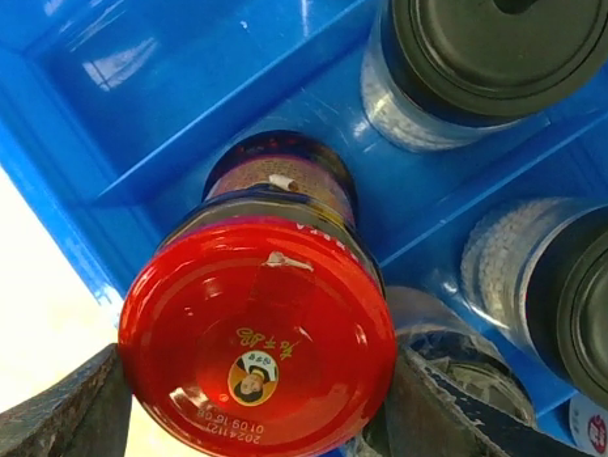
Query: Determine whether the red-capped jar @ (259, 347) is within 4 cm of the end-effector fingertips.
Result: Yes
